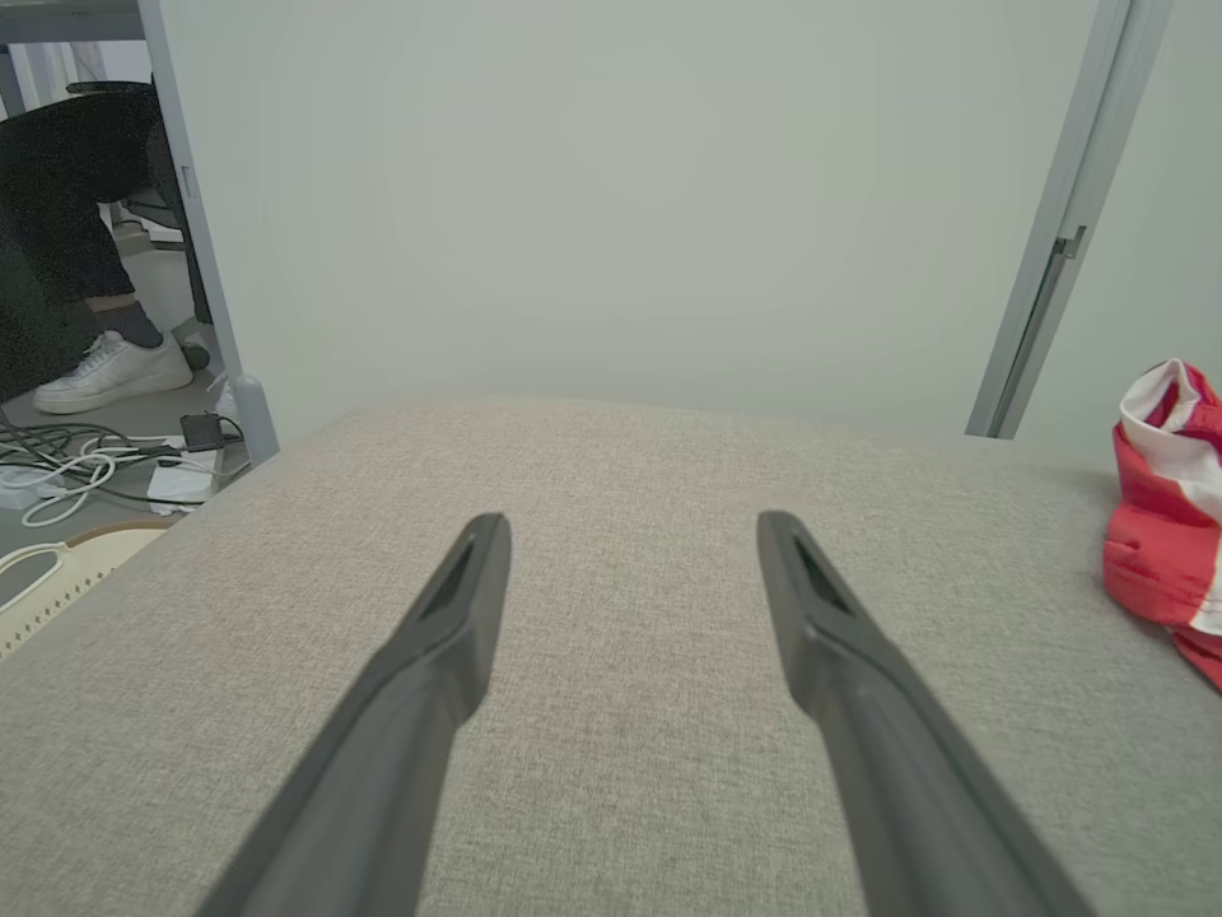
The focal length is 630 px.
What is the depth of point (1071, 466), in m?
0.442
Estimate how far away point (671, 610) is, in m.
0.289
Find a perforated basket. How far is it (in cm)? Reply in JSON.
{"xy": [23, 600], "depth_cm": 69.5}
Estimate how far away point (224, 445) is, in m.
1.115
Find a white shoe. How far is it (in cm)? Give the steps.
Pixel: (108, 371)
Opposite edges: (99, 338), (115, 401)
Size in pixels = √((115 − 99)² + (401 − 338)²) = 65 px
True size ≈ 13.9 cm
Depth = focal length × true size / size in pixels = 630 × 13.9 / 65 = 134.7 cm
